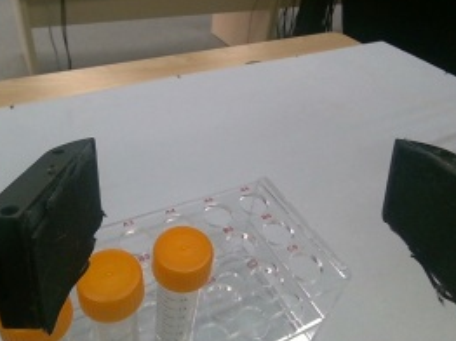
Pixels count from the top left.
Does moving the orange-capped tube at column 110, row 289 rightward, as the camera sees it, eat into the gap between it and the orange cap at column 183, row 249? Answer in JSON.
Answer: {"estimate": "yes"}
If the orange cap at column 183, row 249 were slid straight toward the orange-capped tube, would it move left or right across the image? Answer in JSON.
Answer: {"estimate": "left"}
